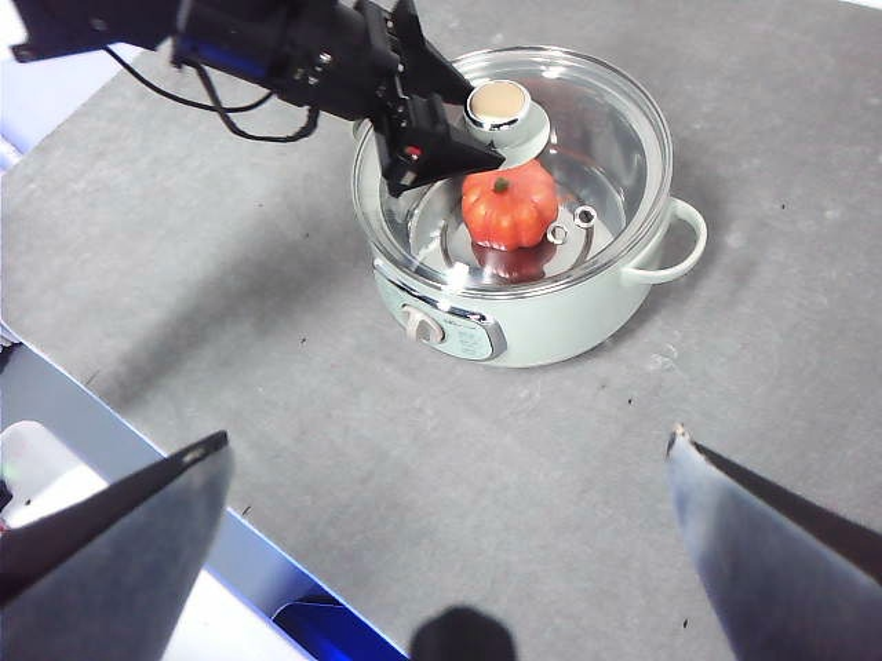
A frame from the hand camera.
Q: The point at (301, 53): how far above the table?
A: 27.5 cm.
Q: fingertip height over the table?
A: 36.7 cm.
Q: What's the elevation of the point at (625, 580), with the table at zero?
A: 0.0 cm.
